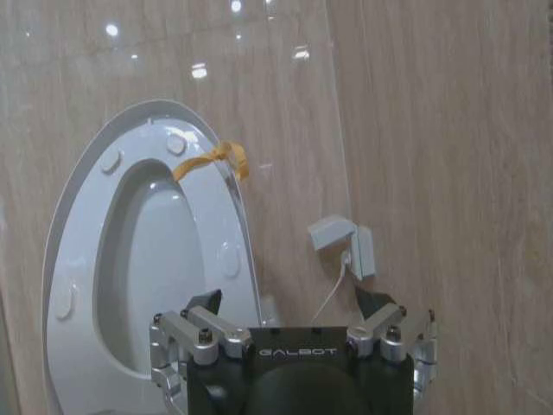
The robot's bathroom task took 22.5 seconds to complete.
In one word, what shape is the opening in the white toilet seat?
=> Oval
What's the straight distance from point column 379, row 111 over to point column 377, row 65? Use centimetres.
=> approximately 7.0 cm
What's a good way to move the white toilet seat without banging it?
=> Lower it slowly and gently.
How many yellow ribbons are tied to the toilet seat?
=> There is one yellow ribbon tied to the seat.
Estimate the distance that separates the raised lid at pixel column 152, row 260 and point column 355, row 164. Use centimetres.
=> approximately 52.3 cm
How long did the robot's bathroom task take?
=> The task took 22.5 seconds.
